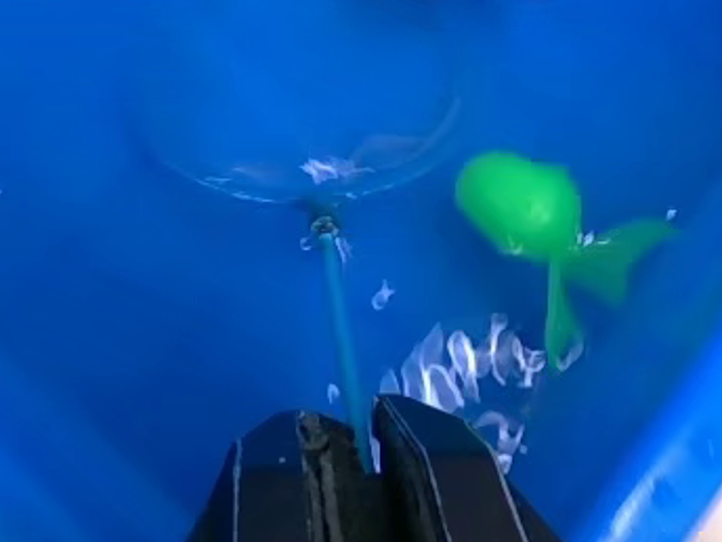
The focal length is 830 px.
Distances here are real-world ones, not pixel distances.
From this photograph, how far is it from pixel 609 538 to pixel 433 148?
9.6 cm

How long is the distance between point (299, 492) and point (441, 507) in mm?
12

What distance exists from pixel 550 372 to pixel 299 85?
0.078 m

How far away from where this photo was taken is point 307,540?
0.063 metres

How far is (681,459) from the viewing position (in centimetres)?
9.3

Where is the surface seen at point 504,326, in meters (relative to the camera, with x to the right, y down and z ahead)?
(0.025, 0.010, 0.149)

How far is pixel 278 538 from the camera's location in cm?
6.3

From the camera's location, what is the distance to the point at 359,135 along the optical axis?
0.170 metres

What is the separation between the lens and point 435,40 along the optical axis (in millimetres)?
179

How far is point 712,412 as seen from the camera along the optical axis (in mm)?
95

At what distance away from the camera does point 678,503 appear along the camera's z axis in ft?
0.300

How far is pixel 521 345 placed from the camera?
14.7 cm

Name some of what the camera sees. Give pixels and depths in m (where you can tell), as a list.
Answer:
- green fish (538, 213): 0.147 m
- net (338, 309)

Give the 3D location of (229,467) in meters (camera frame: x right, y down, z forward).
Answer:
(-0.012, 0.018, 0.072)
